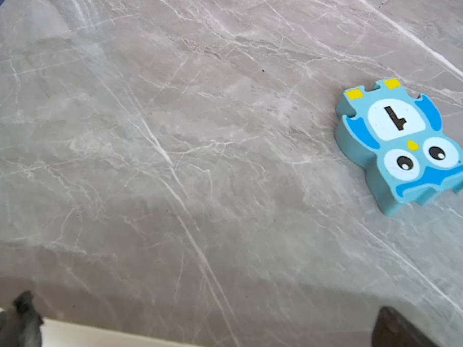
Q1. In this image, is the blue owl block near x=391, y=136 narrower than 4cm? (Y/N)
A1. N.

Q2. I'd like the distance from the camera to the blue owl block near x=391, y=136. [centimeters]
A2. The blue owl block near x=391, y=136 lies at roughly 18.7cm from the camera.

